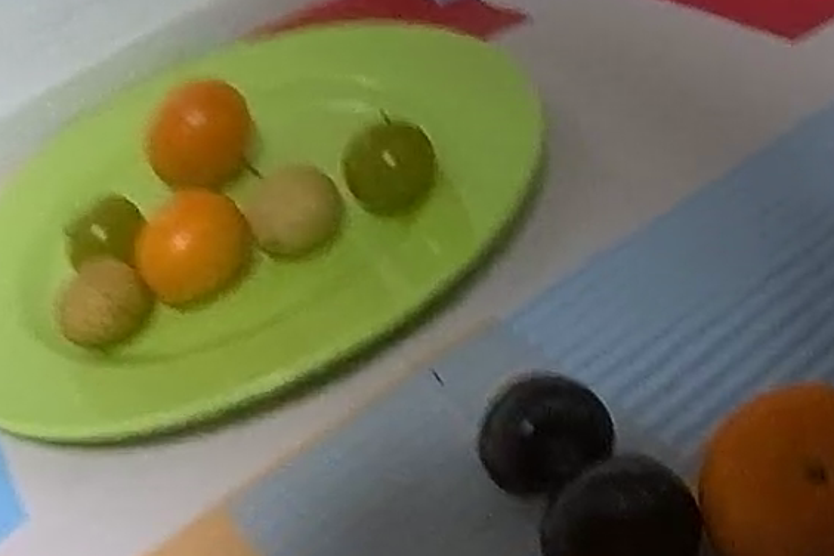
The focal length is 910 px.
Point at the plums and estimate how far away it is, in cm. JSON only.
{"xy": [618, 516], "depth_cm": 16.2}
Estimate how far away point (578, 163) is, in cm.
28.4
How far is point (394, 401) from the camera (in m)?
0.225
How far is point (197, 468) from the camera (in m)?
0.220
